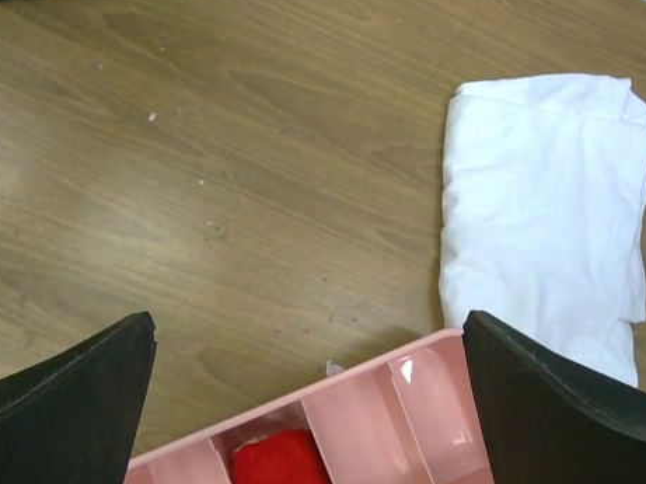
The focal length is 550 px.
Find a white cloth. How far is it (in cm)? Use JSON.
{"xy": [548, 155], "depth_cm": 43.1}
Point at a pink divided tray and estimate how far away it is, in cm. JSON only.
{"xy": [393, 424], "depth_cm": 41.2}
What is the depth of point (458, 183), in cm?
42.8
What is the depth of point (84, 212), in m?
0.414
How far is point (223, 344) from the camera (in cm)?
41.2
